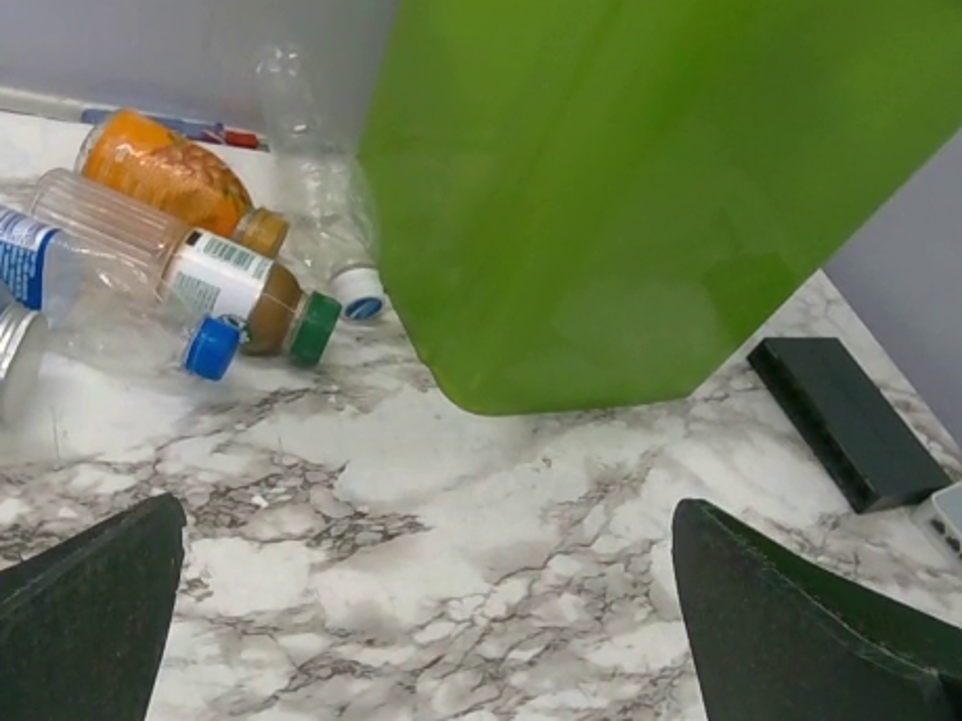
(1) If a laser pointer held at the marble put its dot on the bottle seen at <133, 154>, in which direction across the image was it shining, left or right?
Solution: Left.
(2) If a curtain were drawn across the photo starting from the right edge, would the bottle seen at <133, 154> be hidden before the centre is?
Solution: No.
